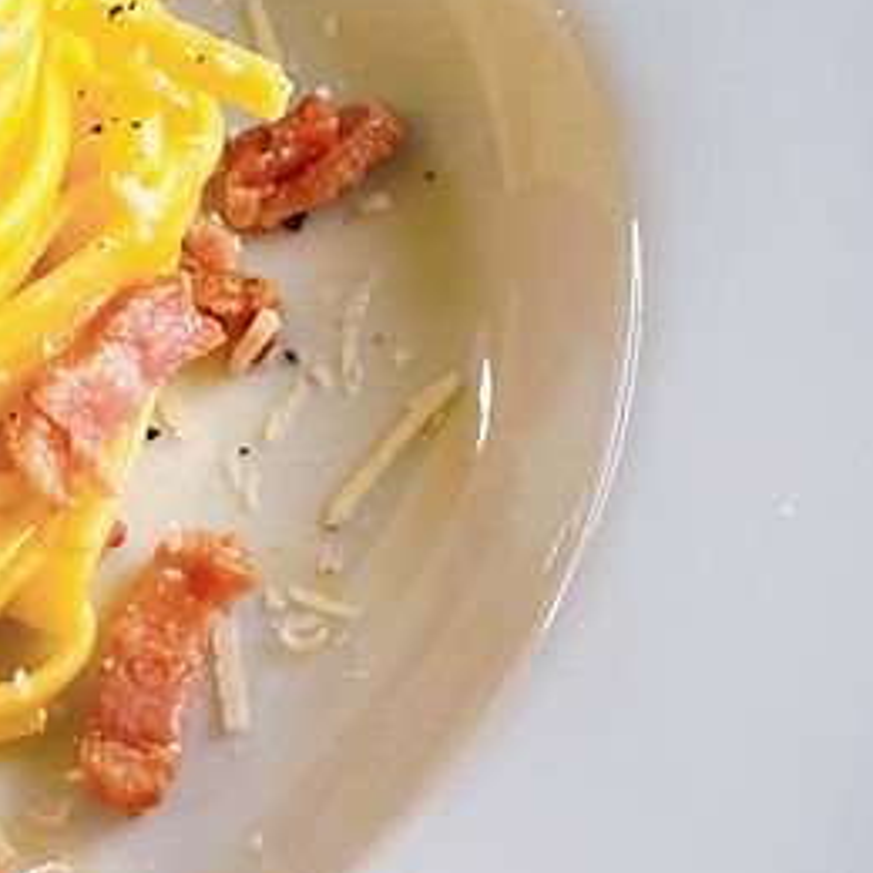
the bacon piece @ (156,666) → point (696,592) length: 5.7cm
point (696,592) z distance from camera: 41.5cm
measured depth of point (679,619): 41.3cm
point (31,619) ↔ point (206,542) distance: 2.1cm
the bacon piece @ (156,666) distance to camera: 44.4cm
